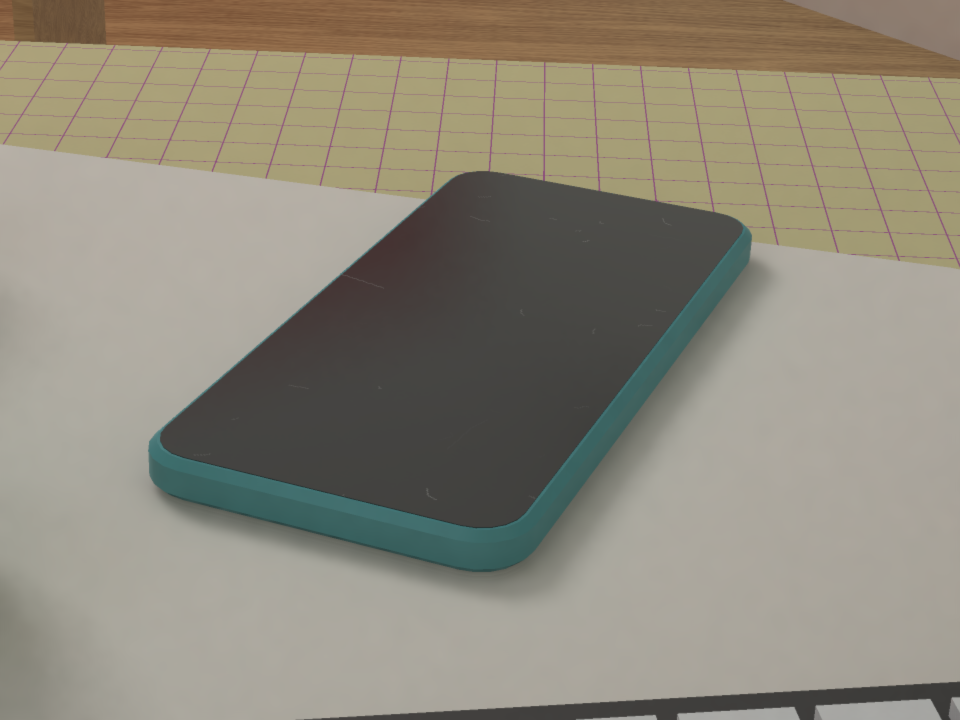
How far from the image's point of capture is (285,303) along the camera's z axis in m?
0.43

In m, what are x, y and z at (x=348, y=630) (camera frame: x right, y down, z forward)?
(-0.020, 0.042, 0.325)

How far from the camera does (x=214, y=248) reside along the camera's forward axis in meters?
0.45

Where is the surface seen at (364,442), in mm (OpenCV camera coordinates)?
(-20, 14, 361)

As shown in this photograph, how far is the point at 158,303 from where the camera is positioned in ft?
1.40

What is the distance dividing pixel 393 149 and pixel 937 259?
13.3 centimetres

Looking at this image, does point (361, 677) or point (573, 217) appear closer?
point (361, 677)

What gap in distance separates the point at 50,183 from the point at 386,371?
0.13 m

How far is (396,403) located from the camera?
37.4 cm

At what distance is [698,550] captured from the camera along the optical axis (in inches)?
13.73

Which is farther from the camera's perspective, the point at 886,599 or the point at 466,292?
the point at 466,292

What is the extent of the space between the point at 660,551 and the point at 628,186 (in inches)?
6.28

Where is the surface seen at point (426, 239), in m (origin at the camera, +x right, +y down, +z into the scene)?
(-0.011, -0.025, 0.438)

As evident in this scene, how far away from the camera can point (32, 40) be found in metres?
1.74

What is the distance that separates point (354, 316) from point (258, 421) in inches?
1.77

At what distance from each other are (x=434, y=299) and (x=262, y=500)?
7.7 cm

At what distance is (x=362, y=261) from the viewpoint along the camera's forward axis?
42.7 centimetres

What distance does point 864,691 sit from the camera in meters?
0.29

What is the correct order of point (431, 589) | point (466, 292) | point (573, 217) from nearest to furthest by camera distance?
point (431, 589) → point (466, 292) → point (573, 217)

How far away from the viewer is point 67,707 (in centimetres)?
30.5

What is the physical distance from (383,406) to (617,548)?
52 mm

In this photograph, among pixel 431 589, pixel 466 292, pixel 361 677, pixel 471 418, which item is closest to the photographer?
pixel 361 677

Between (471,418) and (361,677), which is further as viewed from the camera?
(471,418)
